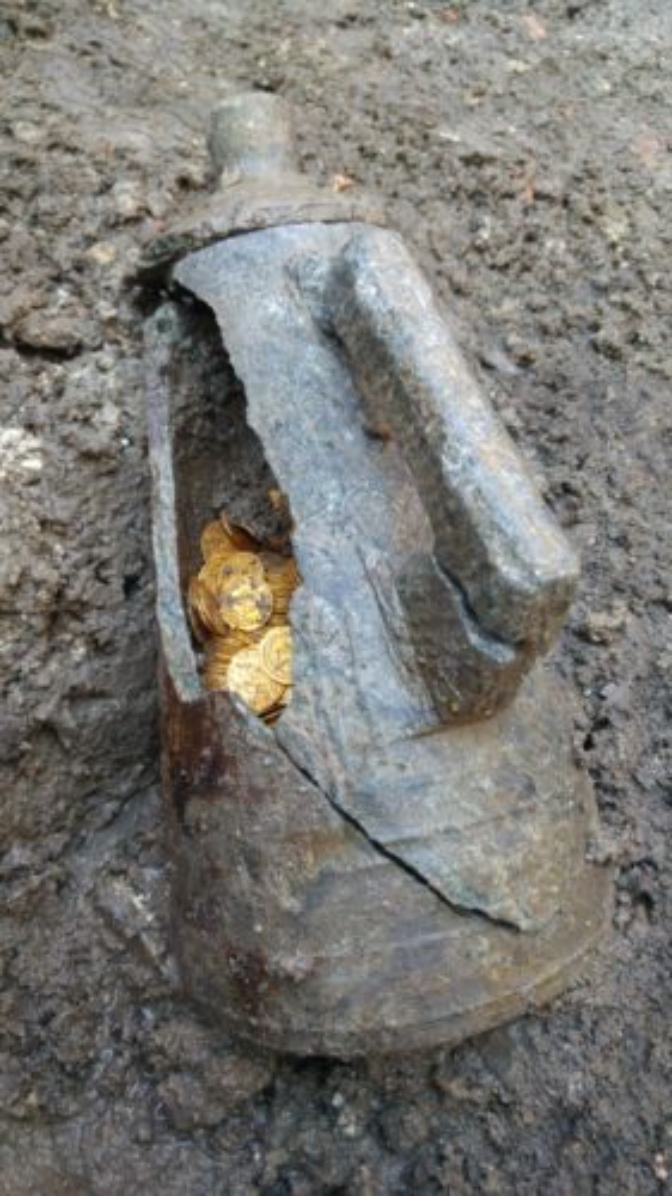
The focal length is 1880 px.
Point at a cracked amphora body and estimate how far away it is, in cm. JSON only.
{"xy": [391, 642], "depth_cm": 52.9}
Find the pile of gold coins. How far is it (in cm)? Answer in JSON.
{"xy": [245, 618], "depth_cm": 59.2}
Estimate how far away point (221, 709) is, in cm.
53.0
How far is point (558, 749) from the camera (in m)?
0.553
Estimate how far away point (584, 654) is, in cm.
62.9
